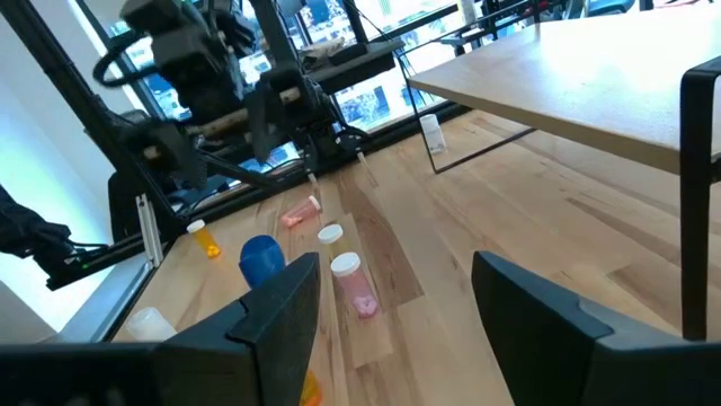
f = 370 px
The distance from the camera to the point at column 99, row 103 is 634 millimeters.
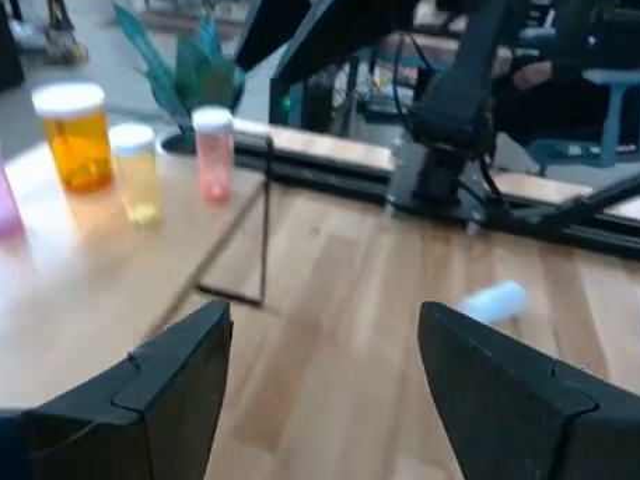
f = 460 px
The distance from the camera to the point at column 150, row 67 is 509 millimeters.
